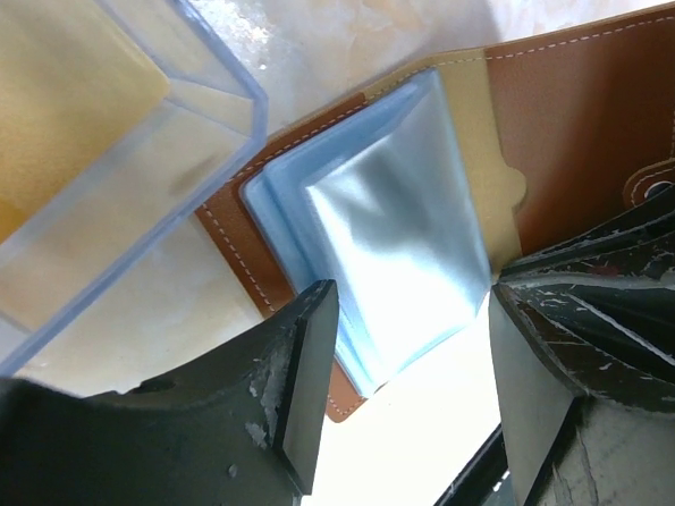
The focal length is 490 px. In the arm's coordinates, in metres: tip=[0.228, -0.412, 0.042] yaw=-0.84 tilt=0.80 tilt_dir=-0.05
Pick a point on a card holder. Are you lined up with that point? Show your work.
Card holder: at (360, 202)
Spot straight below the gripper: (381, 279)
Offset right in the image ≈ -0.009 m
Offset up in the image ≈ 0.028 m
Image right, in the arm's axes = (cos(yaw), sin(yaw)) = (cos(-0.84), sin(-0.84)) = (0.667, -0.745)
Image up, in the arm's axes = (-sin(yaw), cos(yaw)) = (0.745, 0.667)
Move = offset right × image right + offset up × image up = -0.009 × (0.667, -0.745) + 0.028 × (0.745, 0.667) = (0.015, 0.025) m
New position = tip + move = (0.228, -0.412) + (0.015, 0.025) = (0.243, -0.387) m
Distance to move = √(0.015² + 0.025²) = 0.029 m
Lined up (within 0.02 m)? 0.029 ≥ 0.02, so no
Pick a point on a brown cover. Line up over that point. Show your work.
Brown cover: at (587, 81)
Spot straight below the gripper: (381, 279)
Offset right in the image ≈ 0.055 m
Offset up in the image ≈ 0.062 m
Image right, in the arm's axes = (cos(yaw), sin(yaw)) = (cos(-0.84), sin(-0.84)) = (0.667, -0.745)
Image up, in the arm's axes = (-sin(yaw), cos(yaw)) = (0.745, 0.667)
Move = offset right × image right + offset up × image up = 0.055 × (0.667, -0.745) + 0.062 × (0.745, 0.667) = (0.083, 0.000) m
New position = tip + move = (0.228, -0.412) + (0.083, 0.000) = (0.311, -0.412) m
Distance to move = √(0.083² + 0.000²) = 0.083 m
Lined up to begin with (within 0.02 m)? 0.083 ≥ 0.02, so no
